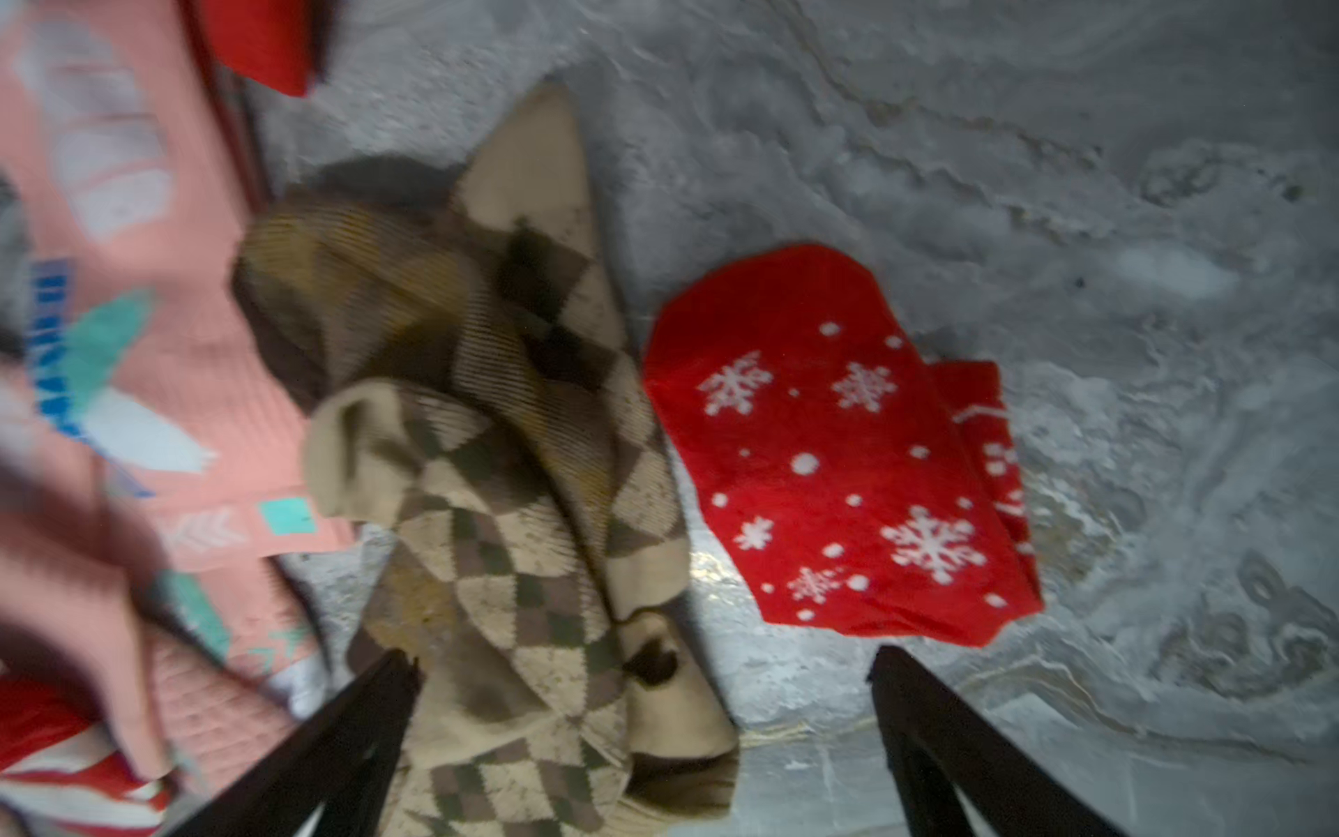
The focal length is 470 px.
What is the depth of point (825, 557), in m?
0.156
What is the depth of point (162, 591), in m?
0.200
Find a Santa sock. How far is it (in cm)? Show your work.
Position in the image: (848, 498)
Edges: (707, 522), (998, 390)
Apparent size = √((998 − 707)² + (522 − 390)²) = 320 px
Physical size ≈ 9.6 cm
Depth = focal length × physical size / apparent size = 470 × 9.6 / 320 = 14.1 cm
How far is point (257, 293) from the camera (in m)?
0.158
